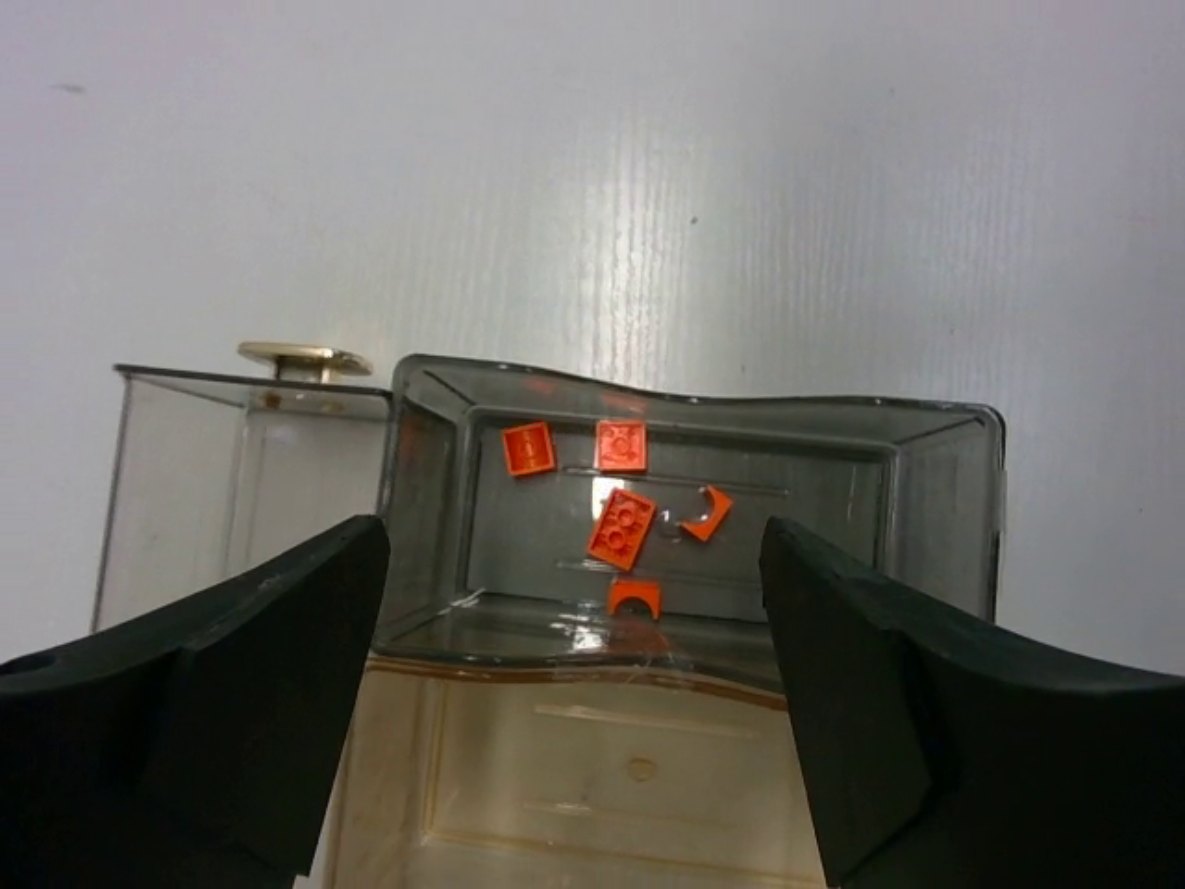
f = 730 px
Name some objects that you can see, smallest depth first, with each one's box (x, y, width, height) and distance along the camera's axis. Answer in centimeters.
- orange toy brick: [609, 578, 52, 42]; 23.4 cm
- orange toy brick: [596, 420, 52, 52]; 23.8 cm
- orange toy brick: [680, 485, 51, 58]; 24.0 cm
- orange toy brick: [587, 489, 70, 81]; 24.2 cm
- orange toy brick: [502, 422, 55, 54]; 24.8 cm
- gray transparent plastic container: [374, 356, 630, 335]; 25.2 cm
- gray transparent plastic container: [93, 365, 300, 265]; 25.8 cm

